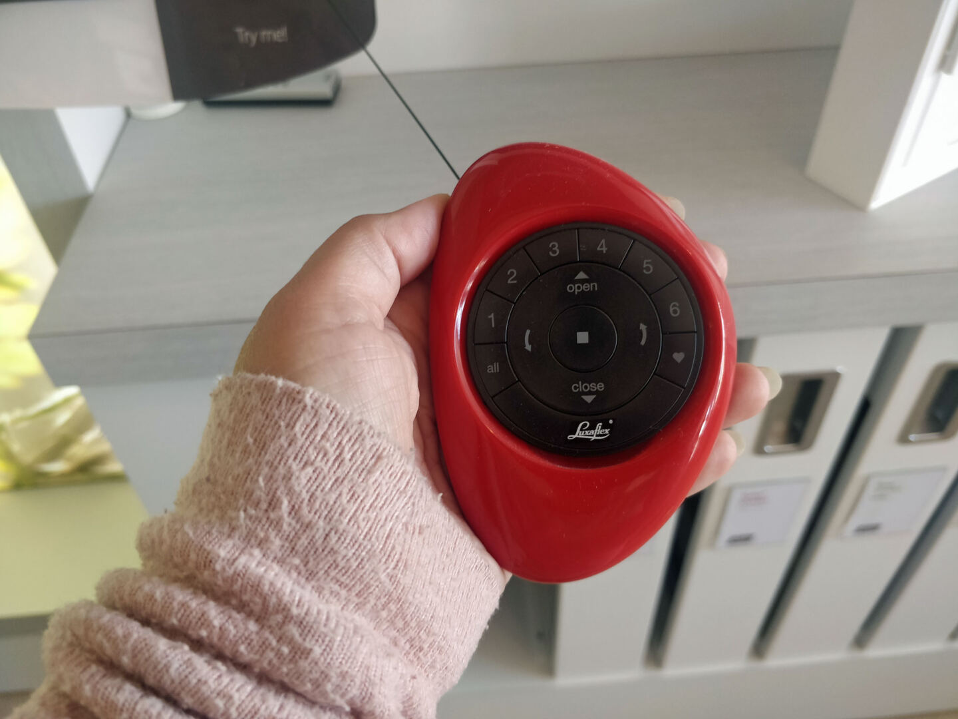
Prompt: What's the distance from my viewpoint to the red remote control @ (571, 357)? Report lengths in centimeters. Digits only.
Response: 33.2

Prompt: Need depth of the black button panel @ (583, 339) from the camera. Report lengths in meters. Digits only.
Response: 0.330

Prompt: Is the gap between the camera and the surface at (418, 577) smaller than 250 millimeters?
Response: No.

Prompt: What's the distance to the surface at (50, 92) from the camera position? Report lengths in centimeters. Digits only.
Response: 29.5

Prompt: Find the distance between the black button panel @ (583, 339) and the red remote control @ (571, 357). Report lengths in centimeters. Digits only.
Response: 0.7

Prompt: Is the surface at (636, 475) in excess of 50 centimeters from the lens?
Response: No.

